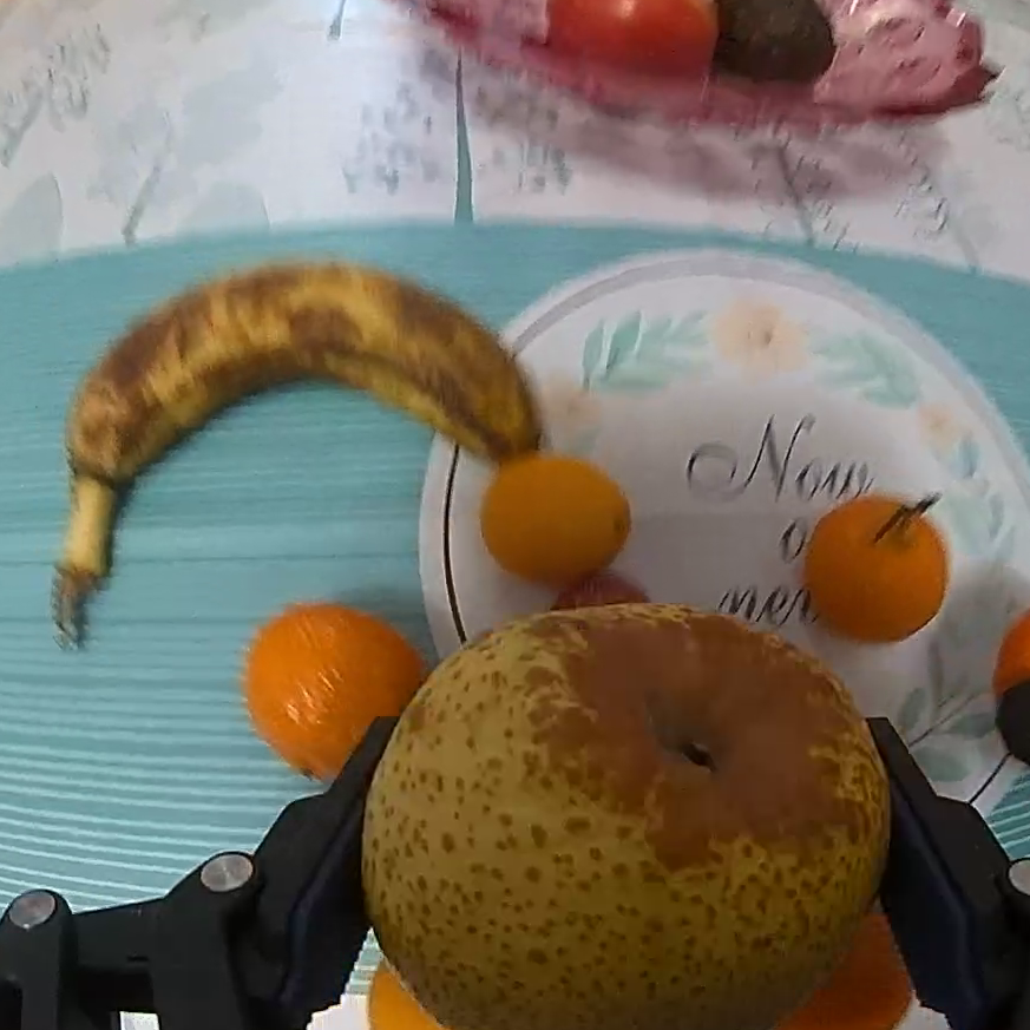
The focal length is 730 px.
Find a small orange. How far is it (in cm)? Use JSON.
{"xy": [877, 556], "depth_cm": 17.1}
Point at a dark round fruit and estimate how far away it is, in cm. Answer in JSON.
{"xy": [773, 28], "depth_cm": 23.5}
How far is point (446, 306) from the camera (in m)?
0.180
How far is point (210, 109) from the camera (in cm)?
23.2
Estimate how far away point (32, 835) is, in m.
0.134
